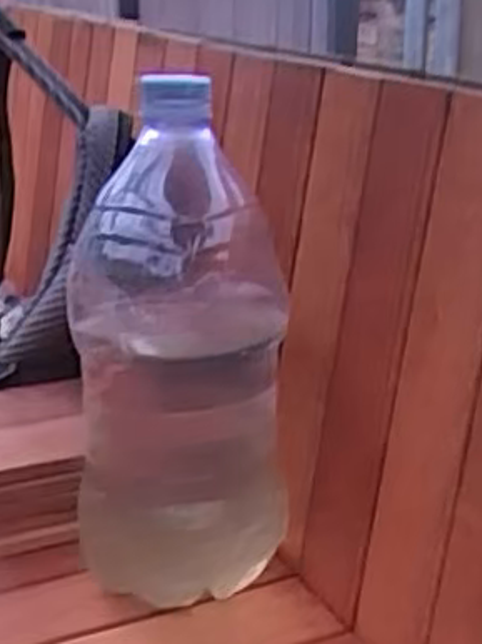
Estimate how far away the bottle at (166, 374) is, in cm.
62.7
